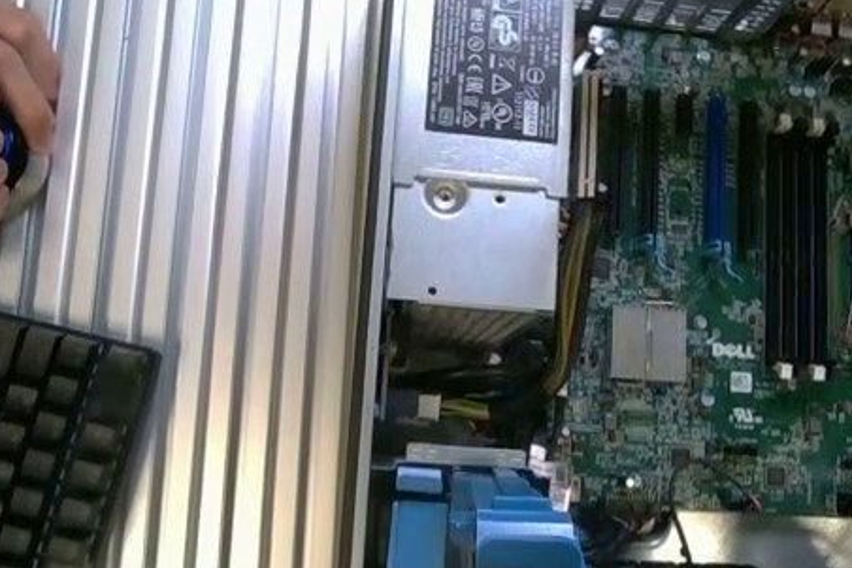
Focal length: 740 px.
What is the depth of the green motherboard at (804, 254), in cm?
45.0
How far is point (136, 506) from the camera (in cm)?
40.7
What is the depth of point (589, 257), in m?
0.34
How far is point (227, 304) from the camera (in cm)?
42.6
